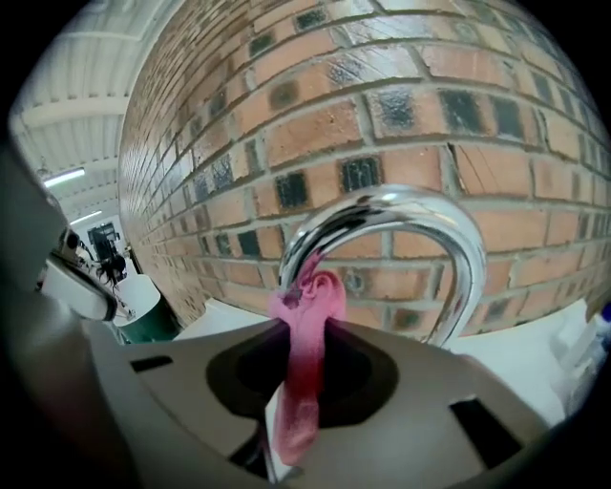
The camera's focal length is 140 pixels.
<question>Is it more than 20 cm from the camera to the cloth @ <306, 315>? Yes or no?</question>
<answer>no</answer>
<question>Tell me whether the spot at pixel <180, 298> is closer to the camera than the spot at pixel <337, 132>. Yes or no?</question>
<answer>no</answer>
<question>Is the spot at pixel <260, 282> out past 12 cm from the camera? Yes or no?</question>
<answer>yes</answer>
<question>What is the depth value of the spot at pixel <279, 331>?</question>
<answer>8.0 cm</answer>
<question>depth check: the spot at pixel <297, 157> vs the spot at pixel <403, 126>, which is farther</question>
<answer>the spot at pixel <297, 157></answer>
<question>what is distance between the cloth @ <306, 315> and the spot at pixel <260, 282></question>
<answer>18.6 cm</answer>
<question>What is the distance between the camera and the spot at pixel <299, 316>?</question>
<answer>9.0 cm</answer>
